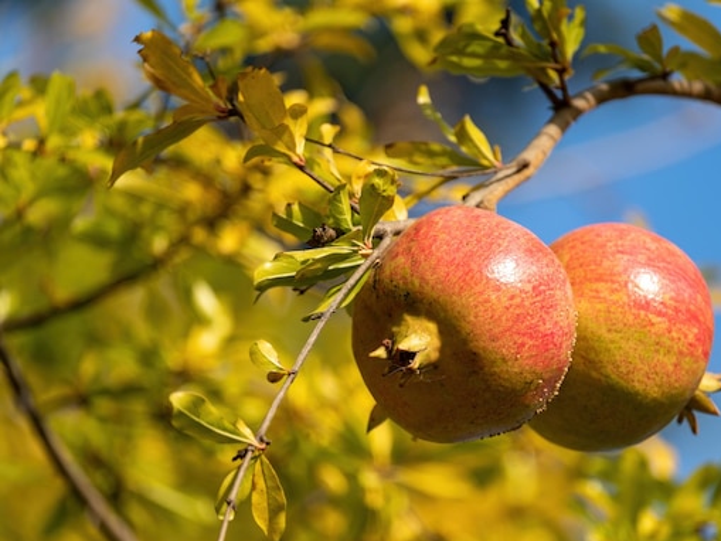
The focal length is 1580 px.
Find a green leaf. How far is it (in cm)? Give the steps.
Pixel: (487, 57)
Endpoints: (436, 46), (554, 67)
Size in the image = sqrt((554 - 436)**2 + (67 - 46)**2) = 120 px
Real size ~ 4.9 cm
Distance = focal length * real size / size in the image = 1580 * 4.9 / 120 = 64.5 cm
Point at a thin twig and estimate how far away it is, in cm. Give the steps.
Pixel: (404, 169)
Endpoints: (305, 140), (492, 173)
Size in the image = sqrt((492 - 305)**2 + (173 - 140)**2) = 190 px
Real size ~ 7.4 cm
Distance = focal length * real size / size in the image = 1580 * 7.4 / 190 = 61.5 cm
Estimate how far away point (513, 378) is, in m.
0.54
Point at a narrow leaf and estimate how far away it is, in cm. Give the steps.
Pixel: (152, 146)
Endpoints: (108, 180), (208, 119)
Size in the image = sqrt((208 - 108)**2 + (180 - 119)**2) = 117 px
Real size ~ 4.5 cm
Distance = focal length * real size / size in the image = 1580 * 4.5 / 117 = 60.8 cm
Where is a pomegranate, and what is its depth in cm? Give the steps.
Pixel: (465, 326)
Endpoints: (419, 436), (504, 218)
Size in the image = sqrt((504 - 419)**2 + (436 - 218)**2) = 234 px
Real size ~ 8.0 cm
Distance = focal length * real size / size in the image = 1580 * 8.0 / 234 = 54.0 cm
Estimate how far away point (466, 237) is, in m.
0.54
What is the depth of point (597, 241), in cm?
60.3
